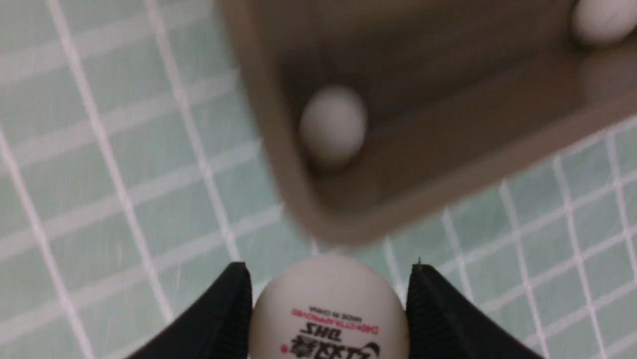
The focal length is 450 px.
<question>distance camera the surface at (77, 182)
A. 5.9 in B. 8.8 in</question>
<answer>B. 8.8 in</answer>
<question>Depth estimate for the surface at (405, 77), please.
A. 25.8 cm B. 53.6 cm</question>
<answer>A. 25.8 cm</answer>
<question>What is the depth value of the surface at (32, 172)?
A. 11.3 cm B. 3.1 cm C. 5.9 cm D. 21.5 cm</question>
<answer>D. 21.5 cm</answer>
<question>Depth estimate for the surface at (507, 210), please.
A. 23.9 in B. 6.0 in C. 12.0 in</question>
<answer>C. 12.0 in</answer>
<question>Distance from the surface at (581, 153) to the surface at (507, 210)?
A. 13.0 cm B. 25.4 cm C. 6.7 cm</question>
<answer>C. 6.7 cm</answer>
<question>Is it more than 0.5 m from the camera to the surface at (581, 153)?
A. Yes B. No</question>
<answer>B. No</answer>
